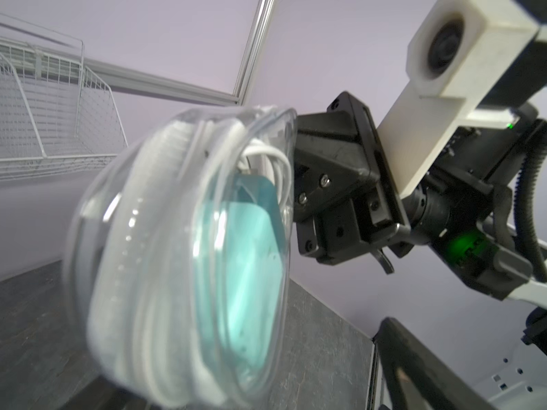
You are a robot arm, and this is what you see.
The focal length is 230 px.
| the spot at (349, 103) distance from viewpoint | 5.6 inches |
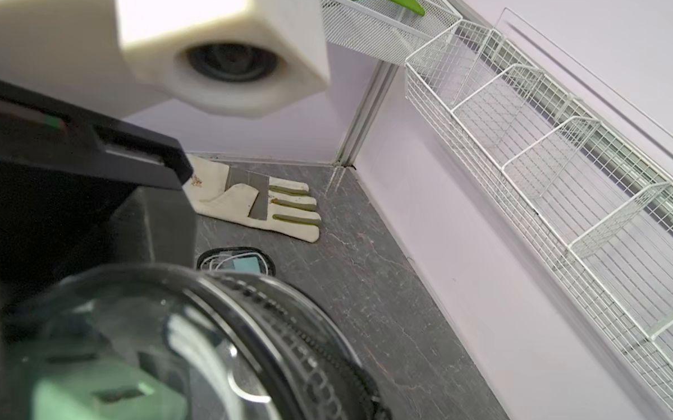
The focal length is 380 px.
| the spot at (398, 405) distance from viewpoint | 20.1 inches |
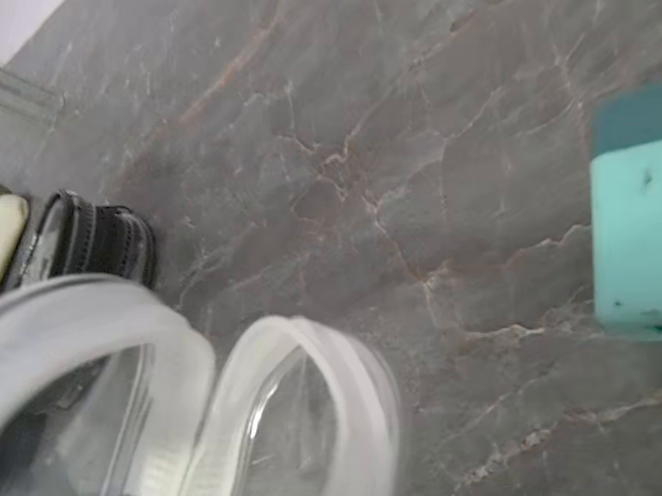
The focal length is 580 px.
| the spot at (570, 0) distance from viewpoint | 6.3 inches |
